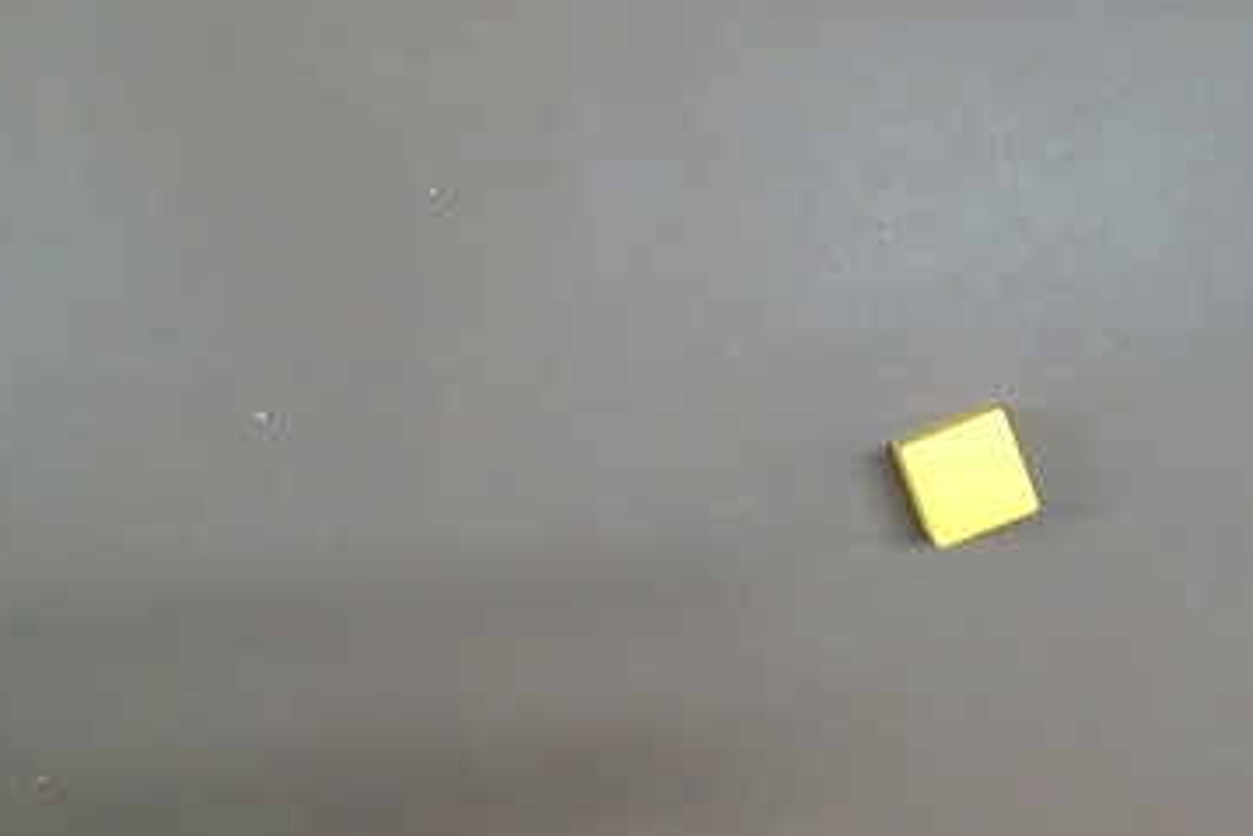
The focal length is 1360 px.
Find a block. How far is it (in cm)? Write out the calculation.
Position in the image: (960, 466)
Edge pixels: (945, 421), (987, 529)
Apparent span = sqrt((987 - 945)**2 + (529 - 421)**2) = 116 px
Physical span ~ 5.3 cm
Depth = focal length * physical span / apparent span = 1360 * 5.3 / 116 = 62.1 cm
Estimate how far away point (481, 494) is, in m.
0.661
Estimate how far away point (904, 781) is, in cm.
68.3
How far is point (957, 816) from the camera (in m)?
0.685
